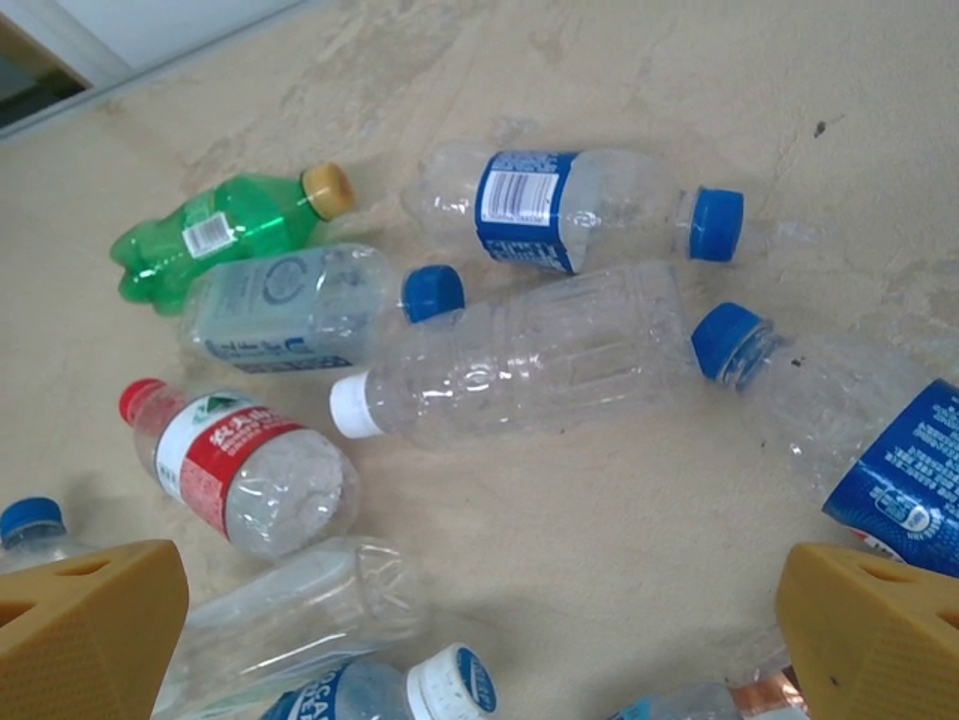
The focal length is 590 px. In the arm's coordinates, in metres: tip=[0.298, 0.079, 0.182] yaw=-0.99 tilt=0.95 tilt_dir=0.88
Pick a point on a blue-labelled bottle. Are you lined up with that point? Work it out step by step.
Blue-labelled bottle: at (451, 686)
Spot straight below the gripper: (642, 601)
Gap right in the image ≈ -0.062 m
Gap up in the image ≈ -0.030 m
Image right, in the arm's axes = (cos(yaw), sin(yaw)) = (cos(-0.99), sin(-0.99)) = (0.549, -0.836)
Image up, in the arm's axes = (-sin(yaw), cos(yaw)) = (0.836, 0.549)
Move = gap right × image right + gap up × image up = -0.062 × (0.549, -0.836) + (-0.030) × (0.836, 0.549) = (-0.059, 0.035) m
Goal = tip + move = (0.298, 0.079) + (-0.059, 0.035) = (0.239, 0.114) m
Length of the move = √((-0.059)² + 0.035²) = 0.069 m
Lined up (within 0.02 m)? 0.069 ≥ 0.02, so no
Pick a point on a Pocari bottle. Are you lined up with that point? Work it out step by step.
Pocari bottle: at (863, 420)
Spot straight below the gripper: (642, 601)
Gap right in the image ≈ 0.080 m
Gap up in the image ≈ 0.049 m
Image right, in the arm's axes = (cos(yaw), sin(yaw)) = (cos(-0.99), sin(-0.99)) = (0.549, -0.836)
Image up, in the arm's axes = (-sin(yaw), cos(yaw)) = (0.836, 0.549)
Move = gap right × image right + gap up × image up = 0.080 × (0.549, -0.836) + 0.049 × (0.836, 0.549) = (0.085, -0.040) m
Goal = tip + move = (0.298, 0.079) + (0.085, -0.040) = (0.383, 0.039) m
Length of the move = √(0.085² + (-0.040)²) = 0.094 m
Lined up (within 0.02 m)? 0.094 ≥ 0.02, so no
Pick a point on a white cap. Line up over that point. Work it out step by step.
White cap: at (354, 420)
Spot straight below the gripper: (642, 601)
Gap right in the image ≈ -0.116 m
Gap up in the image ≈ 0.076 m
Image right, in the arm's axes = (cos(yaw), sin(yaw)) = (cos(-0.99), sin(-0.99)) = (0.549, -0.836)
Image up, in the arm's axes = (-sin(yaw), cos(yaw)) = (0.836, 0.549)
Move = gap right × image right + gap up × image up = -0.116 × (0.549, -0.836) + 0.076 × (0.836, 0.549) = (0.000, 0.139) m
Goal = tip + move = (0.298, 0.079) + (0.000, 0.139) = (0.298, 0.218) m
Length of the move = √(0.000² + 0.139²) = 0.139 m
Already lined up (within 0.02 m)? 0.139 ≥ 0.02, so no
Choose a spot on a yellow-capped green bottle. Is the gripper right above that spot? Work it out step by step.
Yellow-capped green bottle: at (255, 216)
Spot straight below the gripper: (642, 601)
Gap right in the image ≈ -0.191 m
Gap up in the image ≈ 0.205 m
Image right, in the arm's axes = (cos(yaw), sin(yaw)) = (cos(-0.99), sin(-0.99)) = (0.549, -0.836)
Image up, in the arm's axes = (-sin(yaw), cos(yaw)) = (0.836, 0.549)
Move = gap right × image right + gap up × image up = -0.191 × (0.549, -0.836) + 0.205 × (0.836, 0.549) = (0.067, 0.272) m
Goal = tip + move = (0.298, 0.079) + (0.067, 0.272) = (0.365, 0.351) m
Length of the move = √(0.067² + 0.272²) = 0.280 m
Lined up (within 0.02 m)? 0.280 ≥ 0.02, so no
